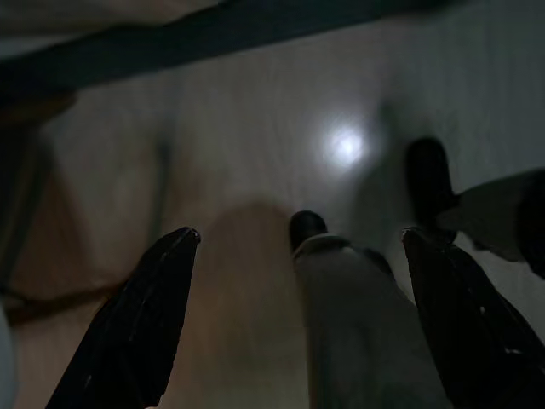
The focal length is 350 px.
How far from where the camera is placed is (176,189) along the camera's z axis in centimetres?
61.0

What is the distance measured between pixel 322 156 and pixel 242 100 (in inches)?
6.46

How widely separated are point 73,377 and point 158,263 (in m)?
0.028

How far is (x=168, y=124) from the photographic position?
592 mm

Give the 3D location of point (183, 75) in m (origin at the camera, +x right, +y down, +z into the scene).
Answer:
(-0.153, -0.213, 0.577)

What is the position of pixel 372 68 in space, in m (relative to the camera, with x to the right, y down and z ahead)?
(0.161, -0.222, 0.573)

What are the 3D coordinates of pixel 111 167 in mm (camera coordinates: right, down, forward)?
(-288, -62, 607)

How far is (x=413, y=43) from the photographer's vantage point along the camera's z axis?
0.567 meters

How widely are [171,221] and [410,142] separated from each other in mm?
438

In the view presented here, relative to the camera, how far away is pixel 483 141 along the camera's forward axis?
588 mm

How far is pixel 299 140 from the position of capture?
0.590 m

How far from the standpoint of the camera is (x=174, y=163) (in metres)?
0.602

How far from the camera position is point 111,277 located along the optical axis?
63.4cm

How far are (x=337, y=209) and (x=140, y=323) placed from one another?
0.549 meters

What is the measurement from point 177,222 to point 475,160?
20.83 inches

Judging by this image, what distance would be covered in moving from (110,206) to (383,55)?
21.08 inches

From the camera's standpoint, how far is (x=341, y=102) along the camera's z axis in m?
0.580

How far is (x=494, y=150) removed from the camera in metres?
0.589
